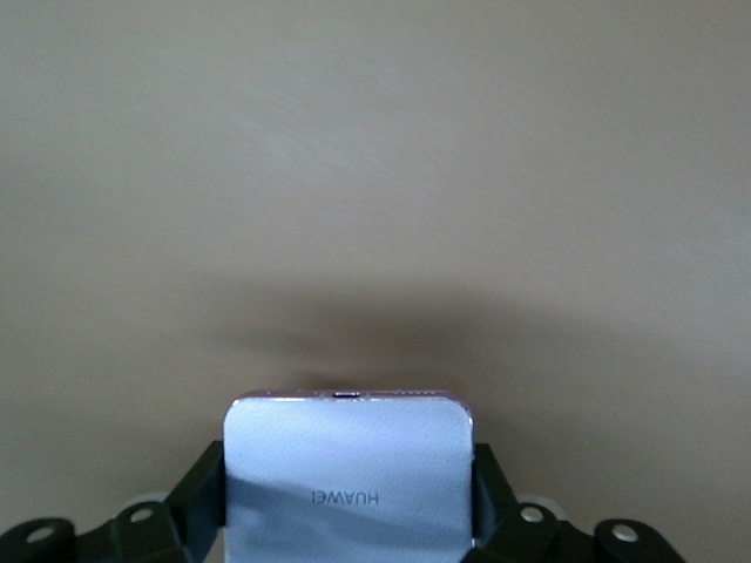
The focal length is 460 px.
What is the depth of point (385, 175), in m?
0.19
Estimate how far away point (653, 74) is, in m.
0.19
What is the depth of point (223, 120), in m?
0.19
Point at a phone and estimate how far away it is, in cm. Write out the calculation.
Position in the image: (343, 475)
Edges: (227, 476), (471, 476)
Apparent size = 471 - 227 = 244 px
True size ~ 7.0 cm
Depth = focal length * true size / apparent size = 460 * 7.0 / 244 = 13.2 cm
